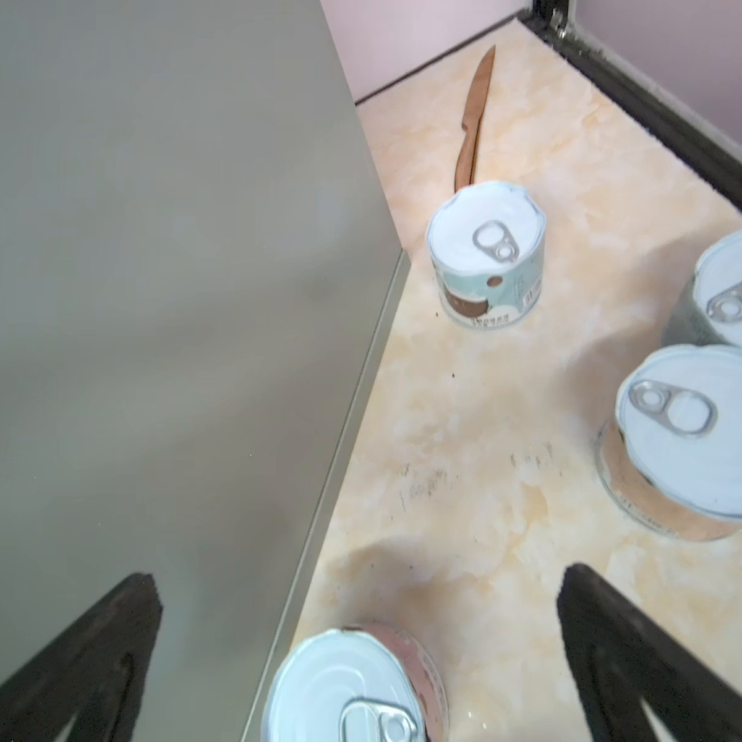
What three-part shift, in the hand's frame, reaches the silver pull-tab lid seen at 729,307? Report lengths in millimeters. A rough figure will do.
Answer:
183 millimetres to the right, 15 millimetres up and 125 millimetres forward, relative to the hand.
